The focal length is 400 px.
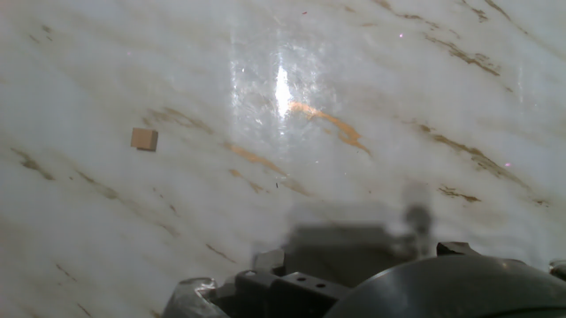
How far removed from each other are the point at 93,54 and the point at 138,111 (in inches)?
3.01

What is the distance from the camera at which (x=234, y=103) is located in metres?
0.425

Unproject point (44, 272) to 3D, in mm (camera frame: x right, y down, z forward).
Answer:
(-262, 119, 431)

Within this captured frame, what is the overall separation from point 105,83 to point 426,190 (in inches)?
14.11

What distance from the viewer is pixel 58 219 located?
1.410 ft

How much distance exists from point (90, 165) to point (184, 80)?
0.135m

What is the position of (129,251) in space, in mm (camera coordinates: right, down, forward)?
(-170, 96, 430)

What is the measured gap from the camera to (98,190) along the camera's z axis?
1.406 feet

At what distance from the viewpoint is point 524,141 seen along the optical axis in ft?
1.388

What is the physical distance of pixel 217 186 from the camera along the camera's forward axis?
42.8cm

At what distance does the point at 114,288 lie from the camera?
1.415 ft

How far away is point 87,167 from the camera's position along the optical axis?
1.404 ft

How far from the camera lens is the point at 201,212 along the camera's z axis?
0.429 meters

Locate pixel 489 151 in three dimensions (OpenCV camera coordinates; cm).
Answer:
(21.1, -1.1, 42.4)

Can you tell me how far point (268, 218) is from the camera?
0.428 m

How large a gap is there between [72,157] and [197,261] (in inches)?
6.80

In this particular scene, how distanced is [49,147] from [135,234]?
130 millimetres

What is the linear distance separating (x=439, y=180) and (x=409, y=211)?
0.149ft
